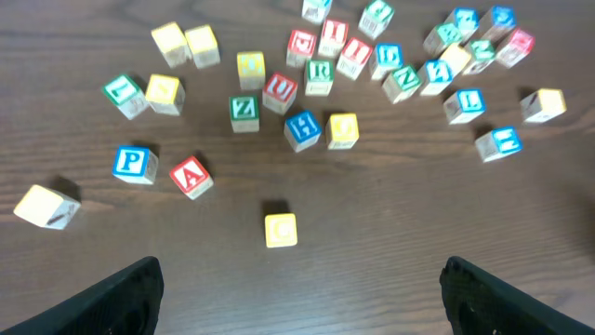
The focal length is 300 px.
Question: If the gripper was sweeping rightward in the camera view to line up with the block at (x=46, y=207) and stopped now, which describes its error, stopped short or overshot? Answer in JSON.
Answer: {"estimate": "overshot"}

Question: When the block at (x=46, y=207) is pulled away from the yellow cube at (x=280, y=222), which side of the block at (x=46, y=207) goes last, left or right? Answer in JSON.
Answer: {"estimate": "right"}

